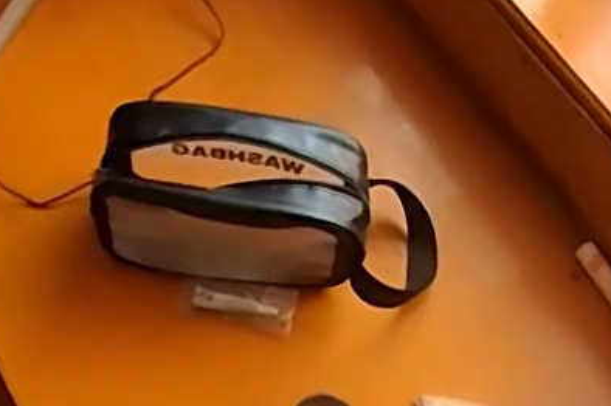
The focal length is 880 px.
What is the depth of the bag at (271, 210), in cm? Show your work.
Edges: (92, 179), (435, 234)
Actual size ≈ 27.6 cm
Size in the image = √((435 − 92)² + (234 − 179)²) = 347 px
Distance = focal length × actual size ÷ size in the image = 880 × 27.6 ÷ 347 = 70.0 cm
